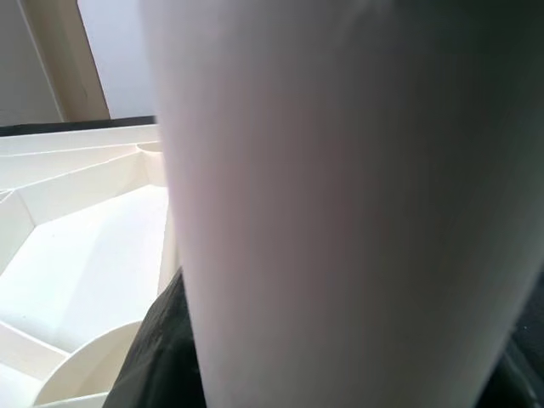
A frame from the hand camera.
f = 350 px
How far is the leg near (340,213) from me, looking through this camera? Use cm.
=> roughly 4.8 cm
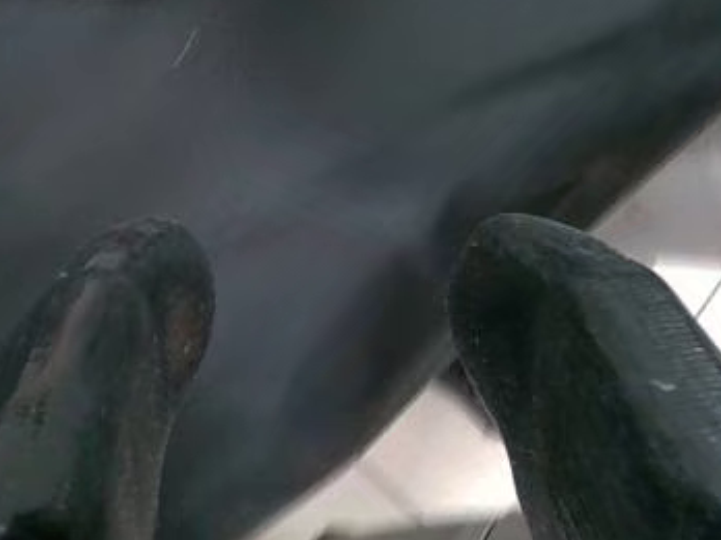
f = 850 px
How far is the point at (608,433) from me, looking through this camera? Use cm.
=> roughly 6.8 cm
